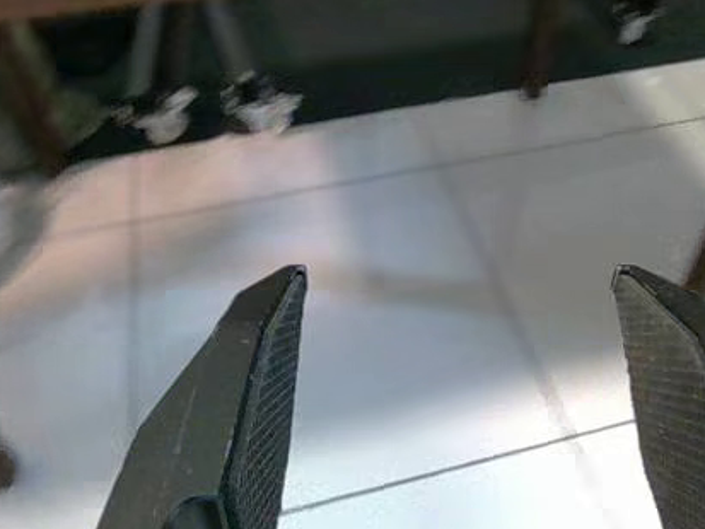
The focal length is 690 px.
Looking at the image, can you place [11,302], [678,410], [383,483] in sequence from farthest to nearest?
[11,302]
[383,483]
[678,410]

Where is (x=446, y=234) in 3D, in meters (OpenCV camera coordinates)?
(0.142, -0.045, 1.035)

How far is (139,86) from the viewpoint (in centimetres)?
112.6

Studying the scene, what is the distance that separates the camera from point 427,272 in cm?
98.8

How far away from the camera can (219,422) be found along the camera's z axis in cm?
7.8

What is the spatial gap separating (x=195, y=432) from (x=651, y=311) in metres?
0.063

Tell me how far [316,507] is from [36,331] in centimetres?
46.3

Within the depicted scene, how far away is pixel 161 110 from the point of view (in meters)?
1.147

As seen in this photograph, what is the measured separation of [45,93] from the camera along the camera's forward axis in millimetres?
1145

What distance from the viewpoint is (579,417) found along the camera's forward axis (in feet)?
2.736

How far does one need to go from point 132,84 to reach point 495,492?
32.58 inches

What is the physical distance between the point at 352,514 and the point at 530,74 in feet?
2.612

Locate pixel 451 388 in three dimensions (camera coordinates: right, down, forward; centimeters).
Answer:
(12.4, 15.2, 87.0)

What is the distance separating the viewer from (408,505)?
0.785 meters

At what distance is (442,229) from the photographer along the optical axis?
1.041m

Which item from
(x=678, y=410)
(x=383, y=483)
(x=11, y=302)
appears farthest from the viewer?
(x=11, y=302)

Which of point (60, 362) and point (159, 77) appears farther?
point (159, 77)

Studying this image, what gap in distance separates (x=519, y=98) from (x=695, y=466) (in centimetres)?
122.3

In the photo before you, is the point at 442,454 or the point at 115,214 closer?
the point at 442,454

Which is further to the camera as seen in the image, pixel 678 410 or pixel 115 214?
pixel 115 214

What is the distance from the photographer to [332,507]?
79.1cm

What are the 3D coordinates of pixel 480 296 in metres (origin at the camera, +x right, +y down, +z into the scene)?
(0.177, 0.043, 0.953)
